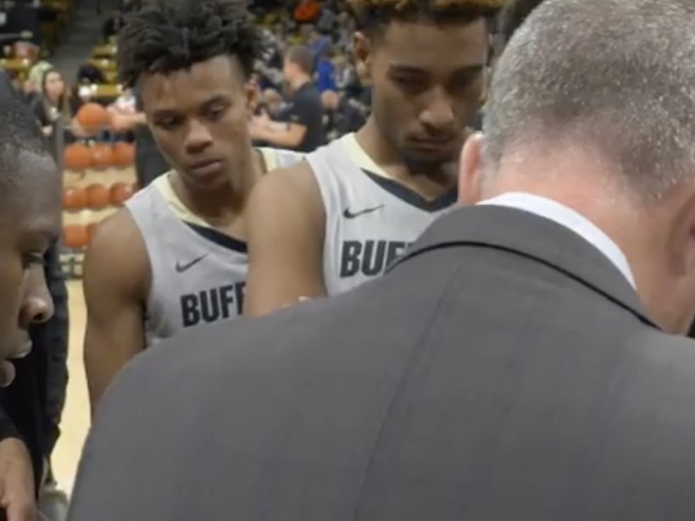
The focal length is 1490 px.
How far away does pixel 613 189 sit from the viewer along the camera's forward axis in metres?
1.24

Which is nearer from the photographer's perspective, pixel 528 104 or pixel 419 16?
pixel 528 104

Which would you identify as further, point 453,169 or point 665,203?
point 453,169

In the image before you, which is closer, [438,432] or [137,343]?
[438,432]

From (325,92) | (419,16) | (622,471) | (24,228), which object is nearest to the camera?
(622,471)

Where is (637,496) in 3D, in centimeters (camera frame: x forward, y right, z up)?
(101, 19, -16)

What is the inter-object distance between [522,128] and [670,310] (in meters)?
0.20

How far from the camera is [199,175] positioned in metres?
2.97

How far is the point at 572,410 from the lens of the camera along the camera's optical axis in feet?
3.42

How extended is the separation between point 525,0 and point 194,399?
6.22 feet

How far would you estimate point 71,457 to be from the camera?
19.1 feet

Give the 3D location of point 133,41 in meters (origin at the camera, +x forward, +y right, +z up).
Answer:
(3.10, -0.45, 0.46)

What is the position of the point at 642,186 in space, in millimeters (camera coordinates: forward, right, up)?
(1251, 245, 61)

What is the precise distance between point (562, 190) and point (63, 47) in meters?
22.0

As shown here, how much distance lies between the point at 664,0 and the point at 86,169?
30.0 ft

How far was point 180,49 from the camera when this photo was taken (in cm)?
308

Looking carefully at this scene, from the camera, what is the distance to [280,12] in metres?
21.6

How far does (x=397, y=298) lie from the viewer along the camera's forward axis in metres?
1.15

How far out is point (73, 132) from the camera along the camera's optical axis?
10.7m

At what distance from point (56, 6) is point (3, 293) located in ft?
73.1

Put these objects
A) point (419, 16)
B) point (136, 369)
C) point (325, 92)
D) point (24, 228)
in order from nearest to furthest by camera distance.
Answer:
point (136, 369), point (24, 228), point (419, 16), point (325, 92)

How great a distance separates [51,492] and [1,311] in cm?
135

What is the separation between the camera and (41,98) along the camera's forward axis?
1118 cm
